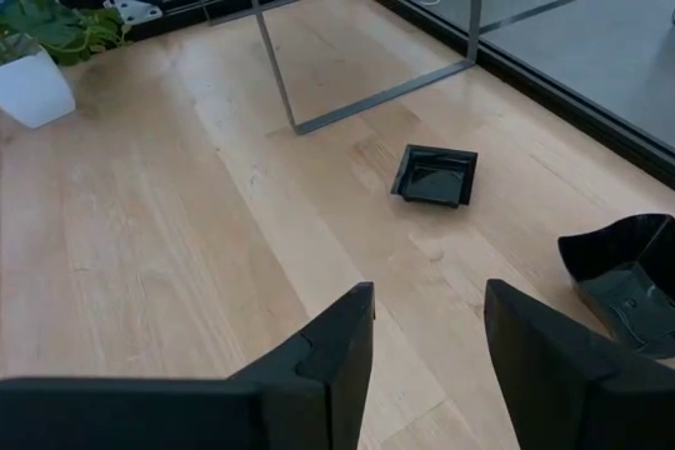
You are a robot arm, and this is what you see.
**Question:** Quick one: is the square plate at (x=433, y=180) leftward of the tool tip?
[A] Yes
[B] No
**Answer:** [B] No

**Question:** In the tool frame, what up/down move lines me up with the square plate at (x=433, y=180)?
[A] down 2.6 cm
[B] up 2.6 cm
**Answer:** [A] down 2.6 cm

